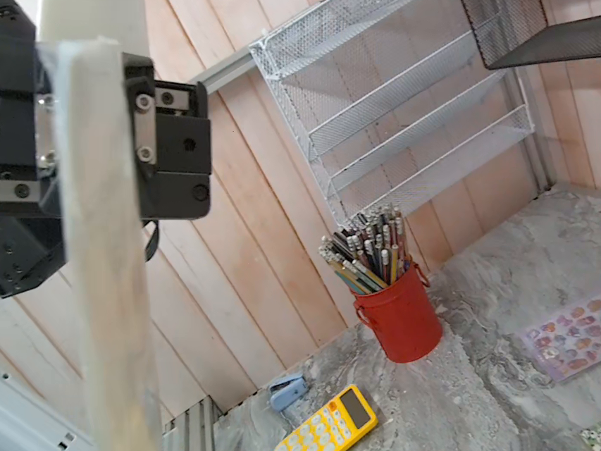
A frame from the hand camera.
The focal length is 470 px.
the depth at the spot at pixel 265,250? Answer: Approximately 82.8 centimetres.
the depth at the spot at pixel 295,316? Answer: Approximately 86.1 centimetres.
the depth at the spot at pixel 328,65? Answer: Approximately 73.5 centimetres.
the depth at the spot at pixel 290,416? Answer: Approximately 69.0 centimetres.
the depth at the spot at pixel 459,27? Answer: Approximately 74.0 centimetres.
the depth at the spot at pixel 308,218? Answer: Approximately 82.6 centimetres.
